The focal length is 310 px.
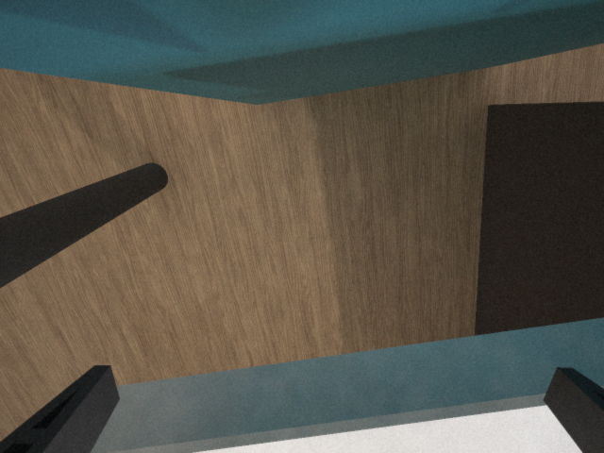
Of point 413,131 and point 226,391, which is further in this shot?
point 413,131

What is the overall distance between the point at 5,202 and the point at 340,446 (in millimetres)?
1334

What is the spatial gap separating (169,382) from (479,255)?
3.983 ft

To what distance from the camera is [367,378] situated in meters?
0.101

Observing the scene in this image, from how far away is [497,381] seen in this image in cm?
9.4

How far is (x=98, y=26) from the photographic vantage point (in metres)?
0.085

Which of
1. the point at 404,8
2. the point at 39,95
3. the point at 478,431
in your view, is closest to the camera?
the point at 478,431

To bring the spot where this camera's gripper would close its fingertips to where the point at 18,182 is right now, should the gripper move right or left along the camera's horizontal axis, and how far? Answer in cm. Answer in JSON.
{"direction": "left", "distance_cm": 90.0}

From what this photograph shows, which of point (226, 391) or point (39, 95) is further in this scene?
point (39, 95)

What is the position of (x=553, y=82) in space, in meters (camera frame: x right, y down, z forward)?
(0.746, -0.427, 0.925)

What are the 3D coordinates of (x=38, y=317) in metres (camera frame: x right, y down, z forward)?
(-0.978, 0.338, 1.155)

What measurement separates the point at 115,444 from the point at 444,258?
1175 mm

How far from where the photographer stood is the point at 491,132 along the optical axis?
3.100ft

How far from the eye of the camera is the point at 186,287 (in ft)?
3.705

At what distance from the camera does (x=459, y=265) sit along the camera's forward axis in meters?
1.132

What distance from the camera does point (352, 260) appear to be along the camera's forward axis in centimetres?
111.2

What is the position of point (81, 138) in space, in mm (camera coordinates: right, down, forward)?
(-664, -266, 939)

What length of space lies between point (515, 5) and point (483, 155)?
3.245 feet

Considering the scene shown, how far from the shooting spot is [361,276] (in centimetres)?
113.6

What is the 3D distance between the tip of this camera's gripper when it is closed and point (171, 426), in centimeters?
5.7

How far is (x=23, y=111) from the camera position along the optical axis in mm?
909

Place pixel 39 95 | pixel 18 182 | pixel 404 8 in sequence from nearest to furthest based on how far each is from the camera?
pixel 404 8 → pixel 39 95 → pixel 18 182

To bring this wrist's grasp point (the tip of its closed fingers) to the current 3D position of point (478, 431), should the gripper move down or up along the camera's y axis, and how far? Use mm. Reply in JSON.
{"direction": "down", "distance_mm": 20}

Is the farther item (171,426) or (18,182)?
(18,182)

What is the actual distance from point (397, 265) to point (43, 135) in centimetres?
120.8

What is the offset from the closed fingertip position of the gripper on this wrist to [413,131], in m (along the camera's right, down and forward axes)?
(0.337, -0.332, 0.884)

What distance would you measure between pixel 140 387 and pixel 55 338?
144.1 centimetres
